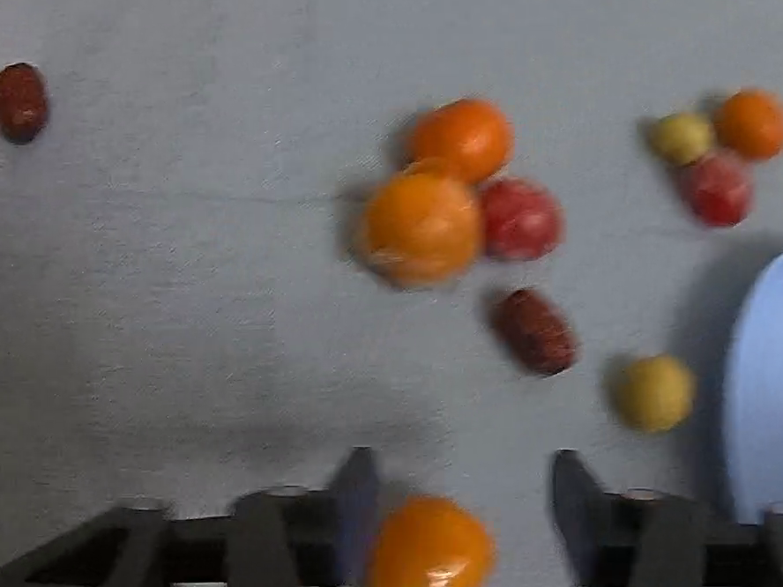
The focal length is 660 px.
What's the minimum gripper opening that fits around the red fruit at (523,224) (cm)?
3.0 centimeters
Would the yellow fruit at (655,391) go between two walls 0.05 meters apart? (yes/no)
Yes
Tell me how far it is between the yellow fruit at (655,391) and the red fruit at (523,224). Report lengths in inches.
3.2 inches
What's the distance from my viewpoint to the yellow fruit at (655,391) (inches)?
9.6 inches
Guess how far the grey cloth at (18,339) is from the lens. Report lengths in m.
0.191 meters
